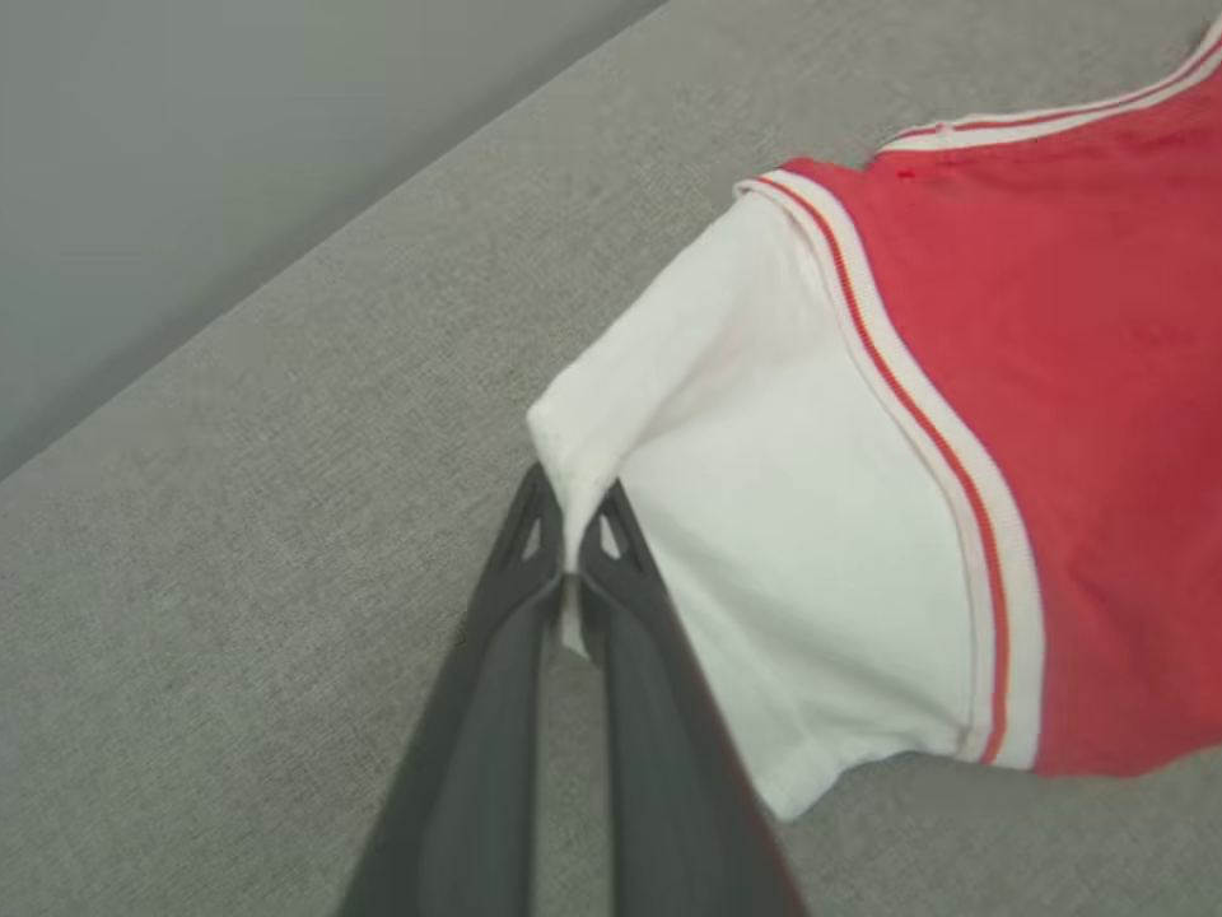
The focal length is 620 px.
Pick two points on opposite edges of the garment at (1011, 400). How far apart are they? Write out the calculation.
Real size ≈ 20.0 cm
Opposite edges: (915, 129), (1143, 769)
Size in the image = √((1143 - 915)² + (769 - 129)²) = 679 px
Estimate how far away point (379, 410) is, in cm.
21.2
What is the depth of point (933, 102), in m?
0.222
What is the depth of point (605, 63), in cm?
26.1
